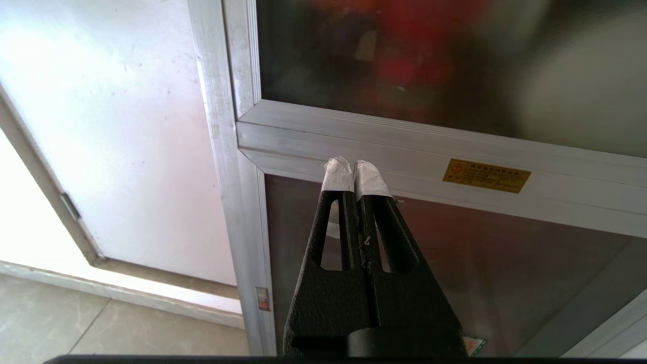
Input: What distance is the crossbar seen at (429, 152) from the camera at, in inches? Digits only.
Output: 16.1
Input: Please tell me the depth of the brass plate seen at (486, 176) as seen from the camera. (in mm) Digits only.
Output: 414
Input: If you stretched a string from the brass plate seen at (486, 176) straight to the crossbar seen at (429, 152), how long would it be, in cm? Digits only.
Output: 8.0
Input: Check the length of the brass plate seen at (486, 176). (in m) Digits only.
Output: 0.098
